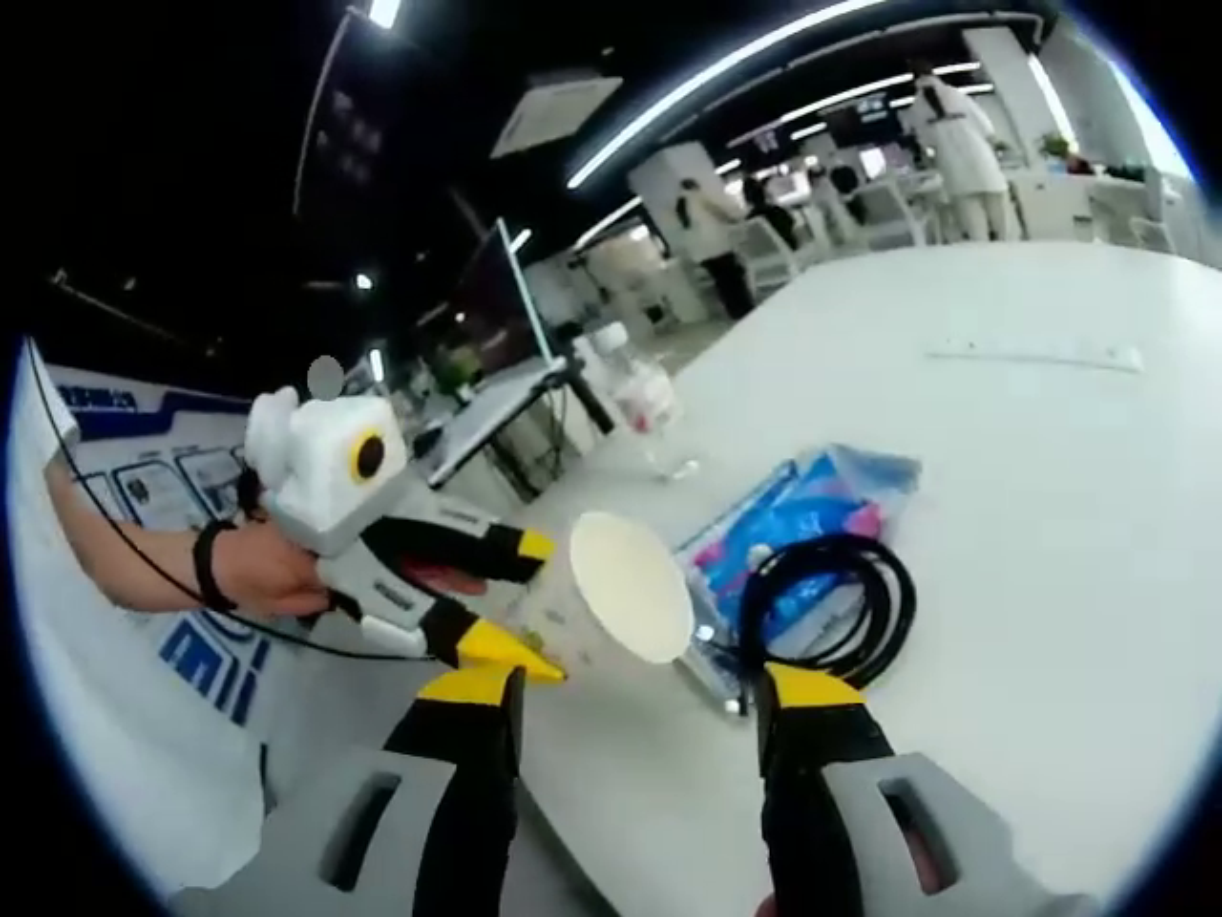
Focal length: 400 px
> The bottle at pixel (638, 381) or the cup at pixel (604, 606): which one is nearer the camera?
cup
